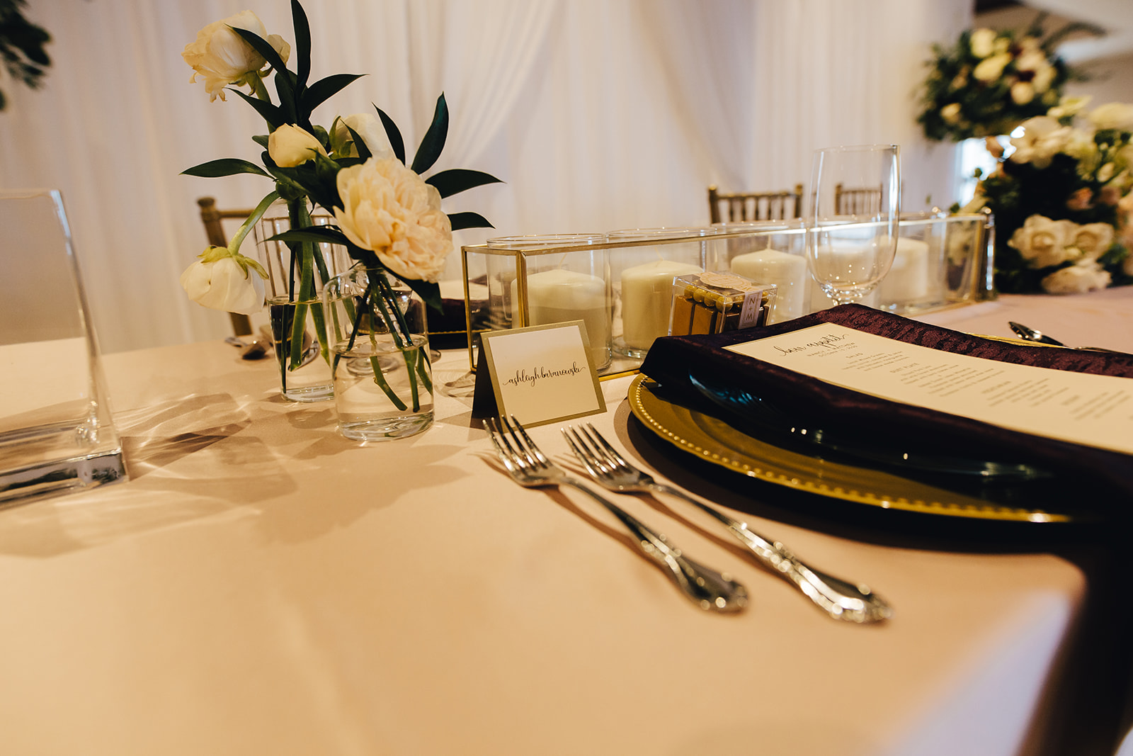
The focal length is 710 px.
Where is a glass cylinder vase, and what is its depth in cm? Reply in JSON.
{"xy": [298, 300], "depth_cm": 56.4}
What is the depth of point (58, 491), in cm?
43.8
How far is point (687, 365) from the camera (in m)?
0.472
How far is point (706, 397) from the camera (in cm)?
46.1
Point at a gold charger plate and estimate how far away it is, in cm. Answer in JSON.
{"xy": [808, 467], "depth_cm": 38.2}
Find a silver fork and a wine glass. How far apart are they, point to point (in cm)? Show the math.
Silver fork: pixel (762, 548), depth ≈ 33.4 cm
Wine glass: pixel (853, 217), depth ≈ 65.2 cm
Gap in the image plane ≈ 28.5 cm
Depth gap = 65.2 − 33.4 = 31.8 cm
Total distance = √(gap in the image plane² + depth gap²) = √(28.5² + 31.8²) = 42.7 cm
